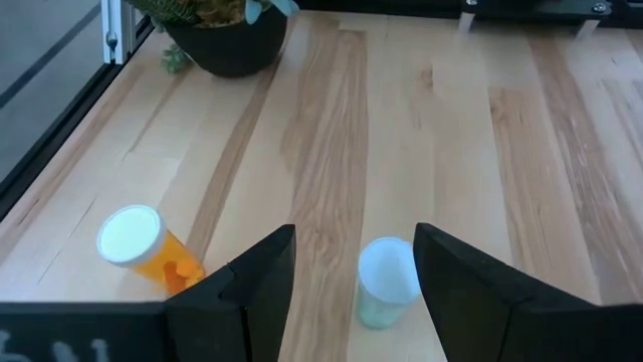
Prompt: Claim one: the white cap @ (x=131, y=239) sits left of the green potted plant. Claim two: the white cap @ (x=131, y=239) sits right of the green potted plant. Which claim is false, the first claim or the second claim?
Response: the second claim

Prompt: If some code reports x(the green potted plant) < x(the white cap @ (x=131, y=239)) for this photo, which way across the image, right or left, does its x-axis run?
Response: left

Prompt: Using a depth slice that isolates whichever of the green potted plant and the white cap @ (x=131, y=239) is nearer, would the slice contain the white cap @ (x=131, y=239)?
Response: yes

